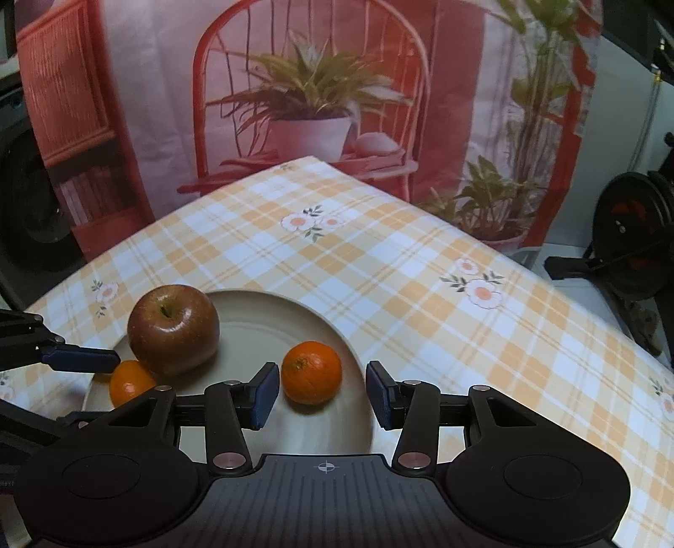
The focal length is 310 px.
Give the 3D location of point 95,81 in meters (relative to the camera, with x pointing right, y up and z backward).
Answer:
(-0.376, 0.352, -0.323)

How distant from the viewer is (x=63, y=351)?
0.147 m

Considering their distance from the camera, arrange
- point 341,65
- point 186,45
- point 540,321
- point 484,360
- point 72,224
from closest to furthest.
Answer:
point 484,360
point 540,321
point 186,45
point 341,65
point 72,224

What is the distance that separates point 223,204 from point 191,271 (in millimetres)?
132

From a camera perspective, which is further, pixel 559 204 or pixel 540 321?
pixel 559 204

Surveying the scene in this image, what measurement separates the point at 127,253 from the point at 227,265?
14.3 centimetres

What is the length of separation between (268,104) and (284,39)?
12.0 centimetres

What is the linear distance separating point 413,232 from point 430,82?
13.63 inches

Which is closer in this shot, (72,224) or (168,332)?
(168,332)

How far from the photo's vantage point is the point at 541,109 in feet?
1.595

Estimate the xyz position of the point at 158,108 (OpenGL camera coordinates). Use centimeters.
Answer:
(-27.4, 31.0, -40.6)

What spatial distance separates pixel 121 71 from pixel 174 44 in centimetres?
9.8

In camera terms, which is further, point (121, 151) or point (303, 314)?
point (121, 151)

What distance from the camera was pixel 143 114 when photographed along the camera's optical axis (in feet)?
1.321

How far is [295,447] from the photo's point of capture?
0.581 ft

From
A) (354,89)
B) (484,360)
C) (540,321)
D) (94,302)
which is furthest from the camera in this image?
(354,89)

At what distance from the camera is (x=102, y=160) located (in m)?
0.431

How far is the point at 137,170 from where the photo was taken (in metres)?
0.469

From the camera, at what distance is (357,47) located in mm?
393

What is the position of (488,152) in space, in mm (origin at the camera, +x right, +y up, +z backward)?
(364, 311, -568)

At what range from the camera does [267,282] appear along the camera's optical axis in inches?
11.24

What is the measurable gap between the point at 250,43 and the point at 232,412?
1.699 feet

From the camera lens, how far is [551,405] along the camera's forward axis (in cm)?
18.7
